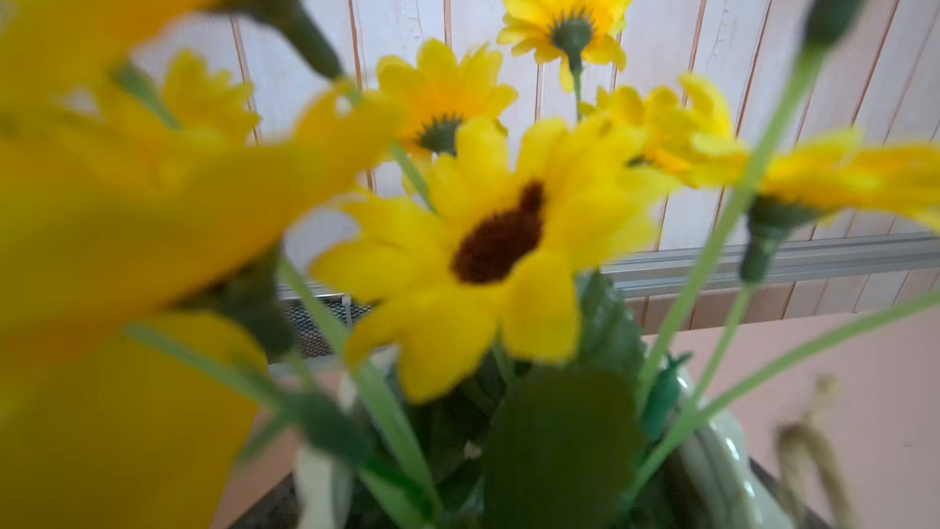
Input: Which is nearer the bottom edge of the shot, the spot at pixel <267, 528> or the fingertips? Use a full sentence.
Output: The spot at pixel <267, 528> is nearer the bottom of the shot than the fingertips.
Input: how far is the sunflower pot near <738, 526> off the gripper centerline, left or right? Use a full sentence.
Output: The left/right gap between the gripper fingers and the sunflower pot near <738, 526> measures 38 millimeters right.
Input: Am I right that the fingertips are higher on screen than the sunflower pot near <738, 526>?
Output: Yes.
